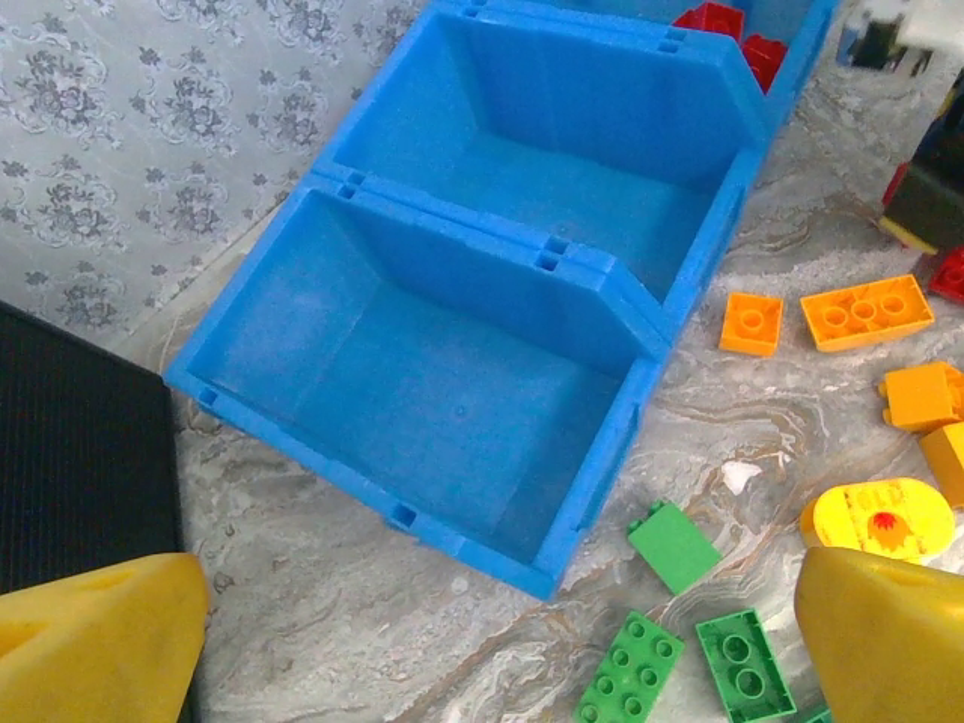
Going to the small green brick seen at (630, 677) and then back again, does the gripper move leftward first, in the camera's view? Answer: no
To bring the small green brick seen at (630, 677) to the middle of the view, should the viewport pan right or left? Answer: right
